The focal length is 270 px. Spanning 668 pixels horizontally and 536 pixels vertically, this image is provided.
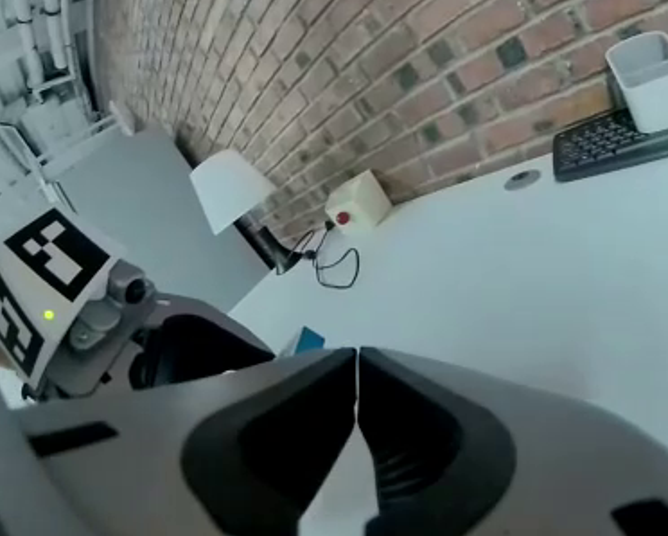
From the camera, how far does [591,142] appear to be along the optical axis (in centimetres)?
24.0

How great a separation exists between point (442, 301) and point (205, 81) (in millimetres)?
964

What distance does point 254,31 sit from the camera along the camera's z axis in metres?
0.507

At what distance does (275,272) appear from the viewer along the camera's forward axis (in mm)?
841

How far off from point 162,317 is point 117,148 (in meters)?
1.147

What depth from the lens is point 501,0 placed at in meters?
0.229

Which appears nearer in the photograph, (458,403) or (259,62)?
(458,403)

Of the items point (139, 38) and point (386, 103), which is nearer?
point (386, 103)

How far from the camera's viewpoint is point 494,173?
16.26 inches

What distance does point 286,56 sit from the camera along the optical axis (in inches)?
20.21

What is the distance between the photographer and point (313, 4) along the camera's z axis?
1.274 feet

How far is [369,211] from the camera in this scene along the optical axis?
0.586 metres

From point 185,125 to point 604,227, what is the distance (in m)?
1.347

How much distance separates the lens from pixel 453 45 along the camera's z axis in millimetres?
320

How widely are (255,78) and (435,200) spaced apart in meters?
0.568

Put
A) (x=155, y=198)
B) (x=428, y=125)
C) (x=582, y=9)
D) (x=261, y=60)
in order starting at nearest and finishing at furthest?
(x=582, y=9) < (x=428, y=125) < (x=261, y=60) < (x=155, y=198)

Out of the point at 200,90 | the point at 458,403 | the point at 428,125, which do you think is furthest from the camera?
the point at 200,90

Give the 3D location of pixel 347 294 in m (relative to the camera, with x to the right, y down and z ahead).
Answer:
(0.021, 0.042, 0.435)

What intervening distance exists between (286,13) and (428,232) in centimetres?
55.0

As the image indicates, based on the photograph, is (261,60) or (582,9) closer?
(582,9)

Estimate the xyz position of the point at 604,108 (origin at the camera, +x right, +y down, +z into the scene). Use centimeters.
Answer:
(39.9, -21.9, 24.4)

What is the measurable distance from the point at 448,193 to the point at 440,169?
0.058 m

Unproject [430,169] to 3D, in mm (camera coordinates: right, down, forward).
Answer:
(199, -201, 517)
